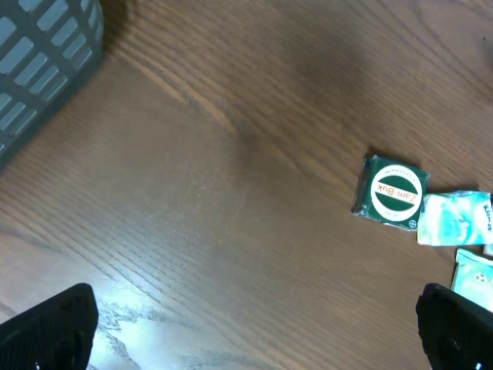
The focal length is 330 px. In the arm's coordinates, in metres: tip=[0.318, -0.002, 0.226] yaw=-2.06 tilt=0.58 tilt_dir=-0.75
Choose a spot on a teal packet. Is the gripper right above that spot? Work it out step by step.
Teal packet: pixel (488, 283)
Spot straight below the gripper: (211, 245)
Offset right in the picture ≈ 0.285 m
Offset up in the picture ≈ -0.037 m
Picture right, in the arm's axes = (cos(yaw), sin(yaw)) = (cos(-2.06), sin(-2.06)) = (-0.470, -0.883)
Picture up, in the arm's axes = (-sin(yaw), cos(yaw)) = (0.883, -0.470)
Move = offset right × picture right + offset up × picture up = 0.285 × (-0.470, -0.883) + (-0.037) × (0.883, -0.470) = (-0.167, -0.234) m
Goal = tip + move = (0.318, -0.002) + (-0.167, -0.234) = (0.151, -0.236) m
Length of the move = √((-0.167)² + (-0.234)²) = 0.287 m
Lined up (within 0.02 m)? 0.287 ≥ 0.02, so no
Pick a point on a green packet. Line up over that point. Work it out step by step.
Green packet: pixel (391, 186)
Spot straight below the gripper: (211, 245)
Offset right in the picture ≈ 0.174 m
Offset up in the picture ≈ 0.060 m
Picture right, in the arm's axes = (cos(yaw), sin(yaw)) = (cos(-2.06), sin(-2.06)) = (-0.470, -0.883)
Picture up, in the arm's axes = (-sin(yaw), cos(yaw)) = (0.883, -0.470)
Move = offset right × picture right + offset up × picture up = 0.174 × (-0.470, -0.883) + 0.060 × (0.883, -0.470) = (-0.029, -0.182) m
Goal = tip + move = (0.318, -0.002) + (-0.029, -0.182) = (0.289, -0.184) m
Length of the move = √((-0.029)² + (-0.182)²) = 0.184 m
Lined up before moving (within 0.02 m)? 0.184 ≥ 0.02, so no
